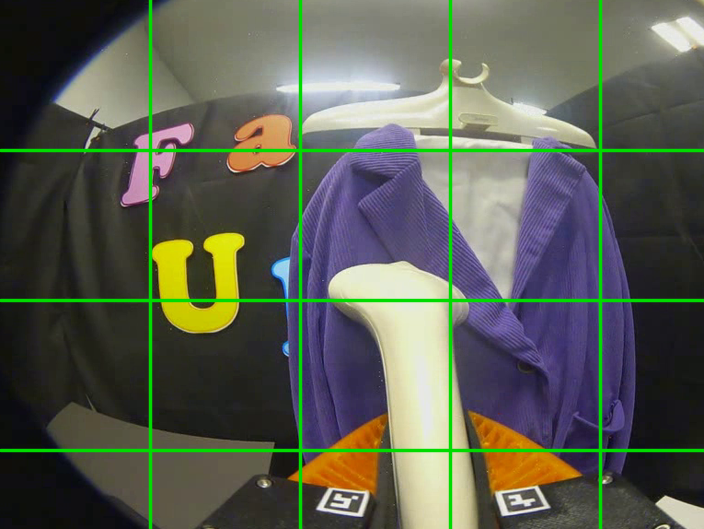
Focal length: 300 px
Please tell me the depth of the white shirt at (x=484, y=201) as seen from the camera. Close to 27 cm.
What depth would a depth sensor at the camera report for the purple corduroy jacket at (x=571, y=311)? 23 cm or so.
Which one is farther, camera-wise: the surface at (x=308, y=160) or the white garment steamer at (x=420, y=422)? Farther: the surface at (x=308, y=160)
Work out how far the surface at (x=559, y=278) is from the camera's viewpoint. Somewhere near 24 cm.
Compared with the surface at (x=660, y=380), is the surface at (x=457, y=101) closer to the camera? Yes
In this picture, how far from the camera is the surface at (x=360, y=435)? About 11 cm.
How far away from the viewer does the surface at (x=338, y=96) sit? Roughly 93 cm.
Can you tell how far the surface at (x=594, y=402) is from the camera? The depth is 22 cm.
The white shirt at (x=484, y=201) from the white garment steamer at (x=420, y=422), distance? I'd say 25 cm.
